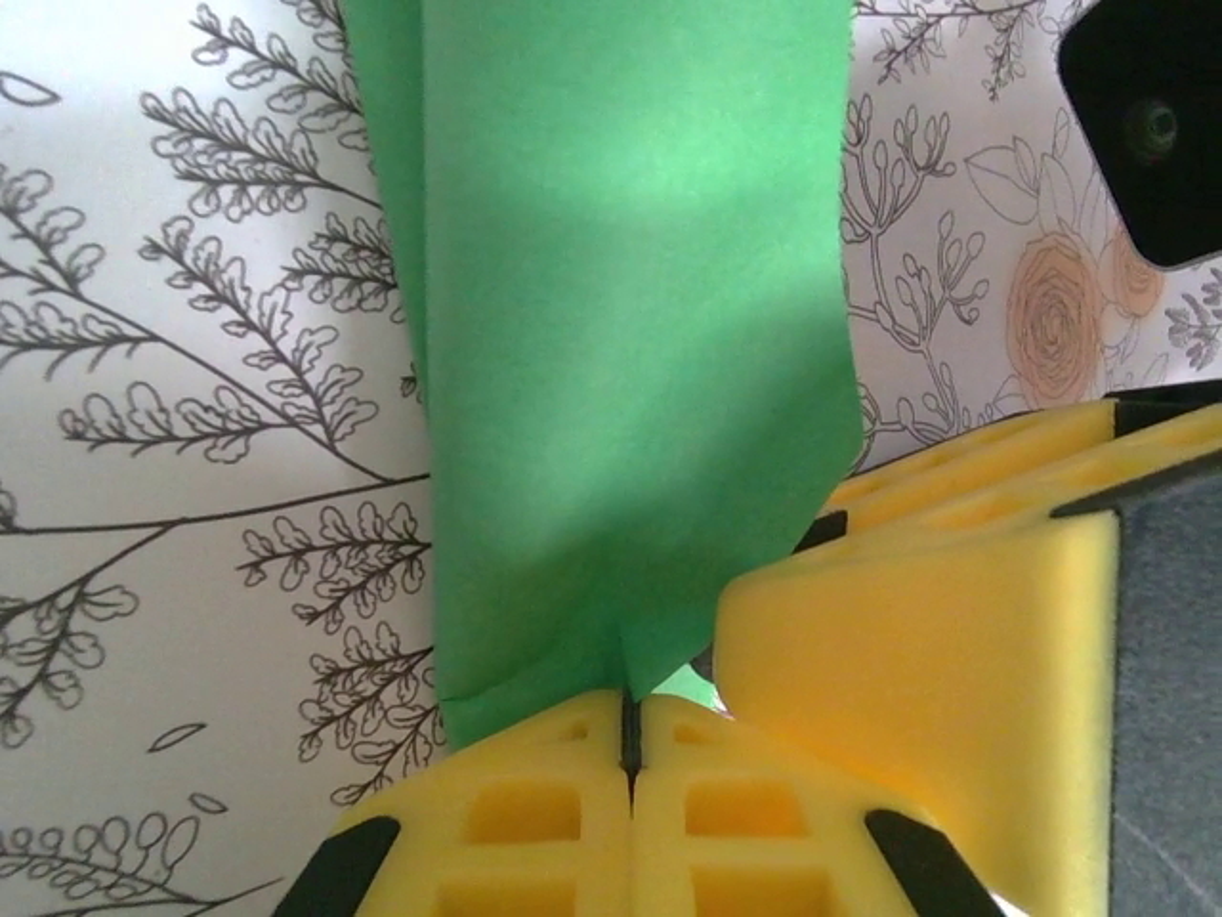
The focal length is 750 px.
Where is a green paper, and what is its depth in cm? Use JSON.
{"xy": [608, 176], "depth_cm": 7.2}
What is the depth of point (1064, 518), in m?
0.06
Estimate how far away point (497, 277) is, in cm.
7.3
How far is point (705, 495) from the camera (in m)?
0.09
